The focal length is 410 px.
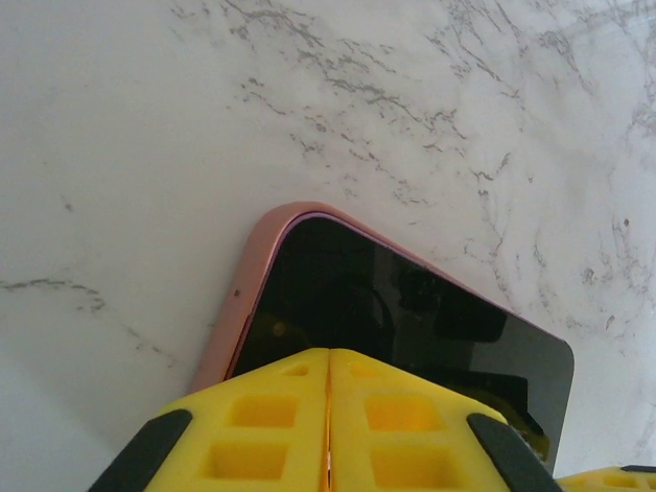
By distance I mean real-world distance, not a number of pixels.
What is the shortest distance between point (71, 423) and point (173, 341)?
23mm

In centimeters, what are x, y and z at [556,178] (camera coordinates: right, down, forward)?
(11.1, -3.3, 19.8)

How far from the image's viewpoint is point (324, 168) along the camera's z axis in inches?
4.34

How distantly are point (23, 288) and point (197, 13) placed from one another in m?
0.07

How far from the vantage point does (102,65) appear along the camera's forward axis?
0.08 meters

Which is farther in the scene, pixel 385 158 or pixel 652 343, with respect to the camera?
pixel 652 343

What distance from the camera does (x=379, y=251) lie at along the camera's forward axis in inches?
4.16

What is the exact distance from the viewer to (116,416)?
7.9cm

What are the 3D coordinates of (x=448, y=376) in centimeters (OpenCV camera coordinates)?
(3.7, 4.0, 12.6)

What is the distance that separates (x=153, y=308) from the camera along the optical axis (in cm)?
8.3

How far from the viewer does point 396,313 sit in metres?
0.11

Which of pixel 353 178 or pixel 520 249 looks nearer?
pixel 353 178

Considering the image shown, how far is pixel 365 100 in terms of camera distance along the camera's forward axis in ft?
0.39

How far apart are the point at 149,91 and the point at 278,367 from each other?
61 millimetres

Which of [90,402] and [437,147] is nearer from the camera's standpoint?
[90,402]

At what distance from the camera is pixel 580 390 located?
22.1cm

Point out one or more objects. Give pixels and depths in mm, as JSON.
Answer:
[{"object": "pink-rimmed phone", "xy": [399, 318], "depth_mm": 112}]

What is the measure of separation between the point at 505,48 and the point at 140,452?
0.608 feet
